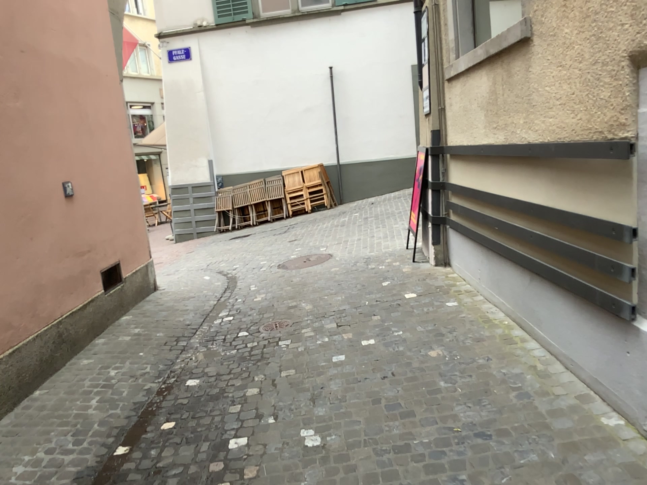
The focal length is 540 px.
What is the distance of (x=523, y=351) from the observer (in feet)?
11.1

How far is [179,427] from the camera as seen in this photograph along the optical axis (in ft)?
10.5

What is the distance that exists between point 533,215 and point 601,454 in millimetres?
1527

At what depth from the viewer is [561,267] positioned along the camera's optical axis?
305 centimetres

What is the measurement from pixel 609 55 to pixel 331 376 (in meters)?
2.40

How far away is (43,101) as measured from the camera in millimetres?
4227

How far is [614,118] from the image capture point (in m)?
2.39

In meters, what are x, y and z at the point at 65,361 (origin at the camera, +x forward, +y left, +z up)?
(4.24, 1.99, -0.93)

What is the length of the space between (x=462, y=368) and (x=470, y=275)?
1.72 metres

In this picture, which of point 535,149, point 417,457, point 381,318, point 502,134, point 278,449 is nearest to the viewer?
point 417,457

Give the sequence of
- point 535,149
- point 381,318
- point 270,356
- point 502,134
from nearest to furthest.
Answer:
1. point 535,149
2. point 502,134
3. point 270,356
4. point 381,318

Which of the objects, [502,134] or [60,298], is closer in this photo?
[502,134]

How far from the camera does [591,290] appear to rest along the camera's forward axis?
273 centimetres

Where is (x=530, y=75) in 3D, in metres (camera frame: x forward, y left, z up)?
(3.24, -1.28, 1.01)

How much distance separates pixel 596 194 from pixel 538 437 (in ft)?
3.92

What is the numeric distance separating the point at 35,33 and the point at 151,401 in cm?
300

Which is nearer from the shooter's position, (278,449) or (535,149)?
(278,449)

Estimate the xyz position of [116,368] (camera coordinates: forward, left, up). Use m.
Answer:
(4.13, 1.55, -0.97)

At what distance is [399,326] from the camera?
13.8 ft

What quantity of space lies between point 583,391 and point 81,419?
2.94m

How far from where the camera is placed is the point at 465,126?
4586mm

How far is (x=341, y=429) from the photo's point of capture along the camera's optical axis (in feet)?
9.43
